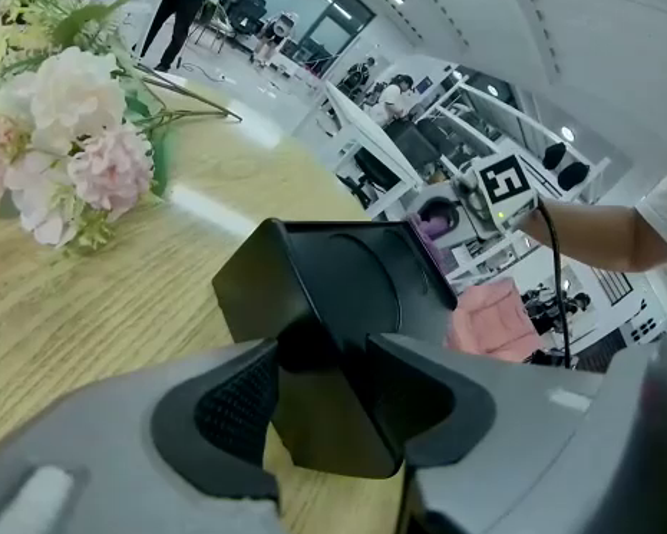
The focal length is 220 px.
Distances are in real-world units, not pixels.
The distance separating the spot at pixel (486,299) and the spot at pixel (210,56) is roughly 4.4 m.
Relative to the camera, the spot at pixel (425,134) sits at a depth of 2.0 m.
The camera sees the spot at pixel (486,299) at a depth of 1.6 m.
The spot at pixel (205,48) lies at roughly 1.9 m from the camera.
The camera sees the spot at pixel (290,114) at a depth of 2.6 m.
